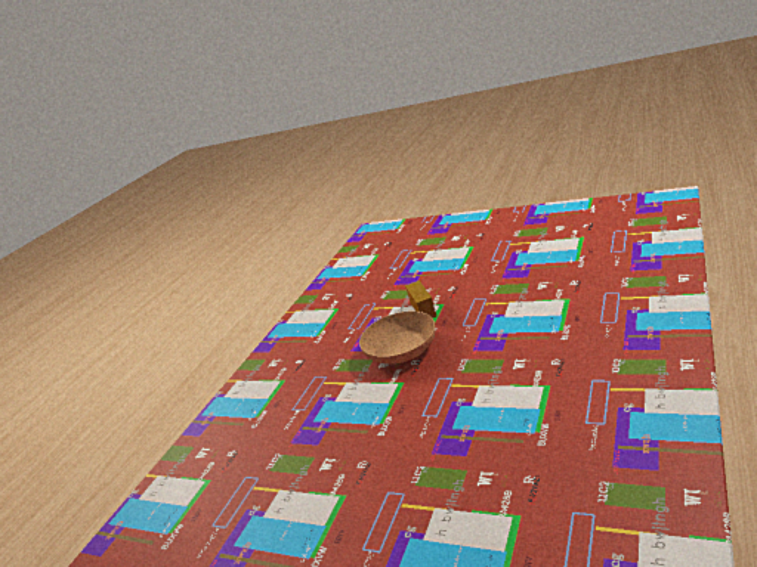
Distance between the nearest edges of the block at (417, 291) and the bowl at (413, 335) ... 1.4cm
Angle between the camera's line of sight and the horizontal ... 26°
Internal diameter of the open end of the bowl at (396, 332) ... 11.4cm
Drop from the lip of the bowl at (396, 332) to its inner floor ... 2.6cm
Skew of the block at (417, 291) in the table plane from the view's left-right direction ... 76°
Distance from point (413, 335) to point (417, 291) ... 8.5cm
